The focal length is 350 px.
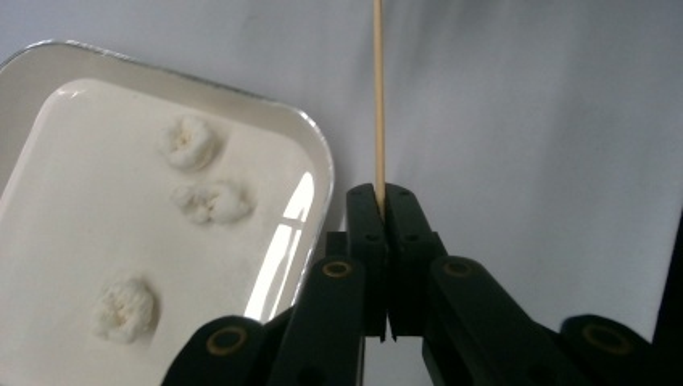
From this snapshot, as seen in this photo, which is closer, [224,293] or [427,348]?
[427,348]

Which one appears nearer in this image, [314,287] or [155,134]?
[314,287]

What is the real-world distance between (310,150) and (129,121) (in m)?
0.083

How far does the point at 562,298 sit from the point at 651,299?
0.031m

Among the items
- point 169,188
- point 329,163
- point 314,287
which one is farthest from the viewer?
point 169,188

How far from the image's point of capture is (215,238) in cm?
14.4

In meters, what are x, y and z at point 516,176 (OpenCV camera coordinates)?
(0.070, -0.007, 0.139)

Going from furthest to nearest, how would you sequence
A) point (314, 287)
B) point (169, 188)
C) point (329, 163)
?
point (169, 188), point (329, 163), point (314, 287)

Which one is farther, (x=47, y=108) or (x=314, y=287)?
(x=47, y=108)

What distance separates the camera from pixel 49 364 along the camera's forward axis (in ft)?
0.473

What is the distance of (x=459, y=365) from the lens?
6.3 cm

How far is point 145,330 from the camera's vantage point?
0.142 meters

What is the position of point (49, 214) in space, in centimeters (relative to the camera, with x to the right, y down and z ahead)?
(-12.8, 0.9, 15.2)

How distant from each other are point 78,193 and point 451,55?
17.2 centimetres

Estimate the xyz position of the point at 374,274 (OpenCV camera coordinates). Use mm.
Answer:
(7, 18, 78)

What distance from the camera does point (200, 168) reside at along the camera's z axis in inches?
5.74

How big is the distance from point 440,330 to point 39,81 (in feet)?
0.621

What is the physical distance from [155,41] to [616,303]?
0.728 ft

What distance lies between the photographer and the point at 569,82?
141 mm

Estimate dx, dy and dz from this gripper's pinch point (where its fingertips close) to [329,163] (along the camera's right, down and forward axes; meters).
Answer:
(-0.014, -0.018, 0.014)

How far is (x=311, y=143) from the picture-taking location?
0.137 metres

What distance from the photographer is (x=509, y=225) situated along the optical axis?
13.7 cm

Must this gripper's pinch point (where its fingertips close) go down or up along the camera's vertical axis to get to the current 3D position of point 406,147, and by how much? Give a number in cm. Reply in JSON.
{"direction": "up", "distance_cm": 2.6}

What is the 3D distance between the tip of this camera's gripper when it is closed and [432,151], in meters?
0.047

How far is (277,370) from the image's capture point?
48 mm

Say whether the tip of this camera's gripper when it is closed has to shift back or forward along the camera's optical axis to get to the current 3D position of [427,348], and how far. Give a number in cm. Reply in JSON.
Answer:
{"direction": "back", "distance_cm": 3.9}

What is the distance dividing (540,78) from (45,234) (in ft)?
0.723
